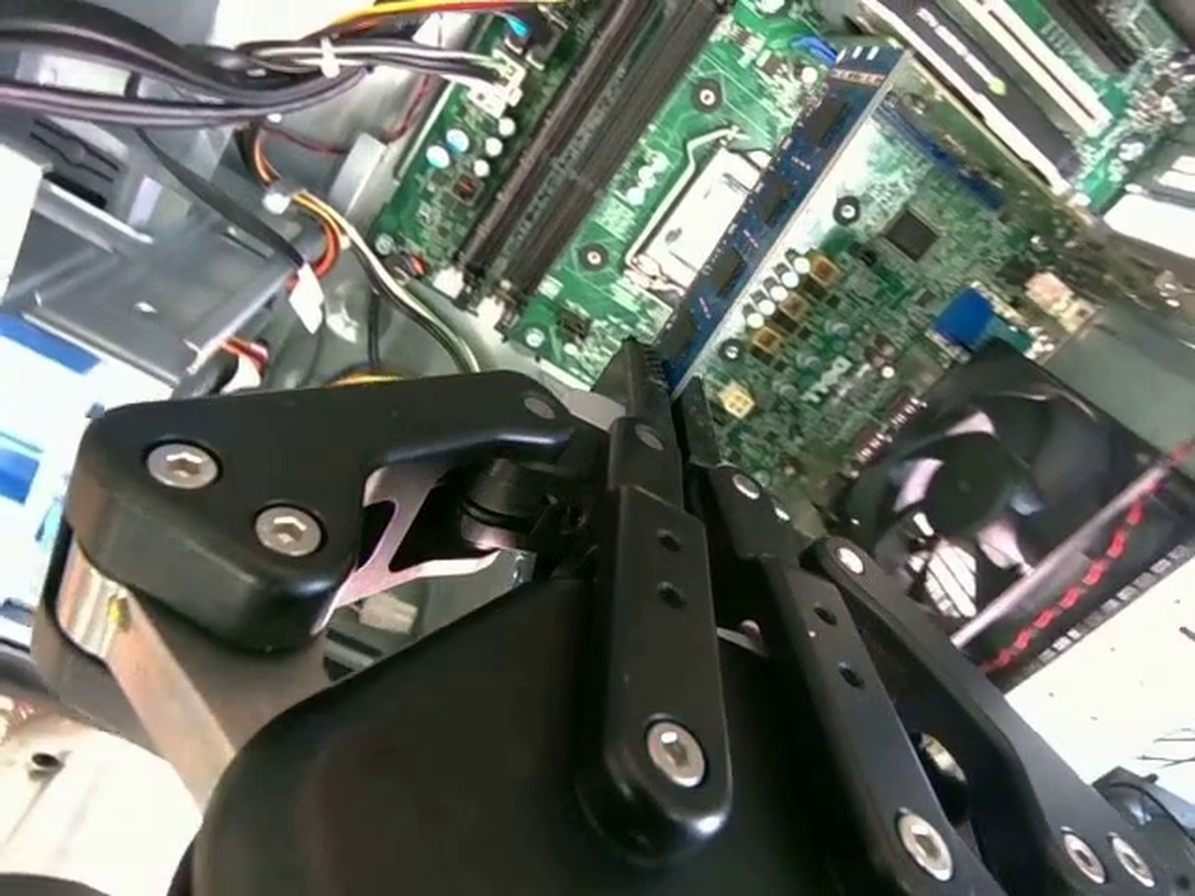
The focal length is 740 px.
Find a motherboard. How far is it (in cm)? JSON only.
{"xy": [872, 234], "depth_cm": 30.7}
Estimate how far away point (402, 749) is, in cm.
6.2
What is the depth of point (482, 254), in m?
0.296
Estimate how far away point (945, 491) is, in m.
0.263
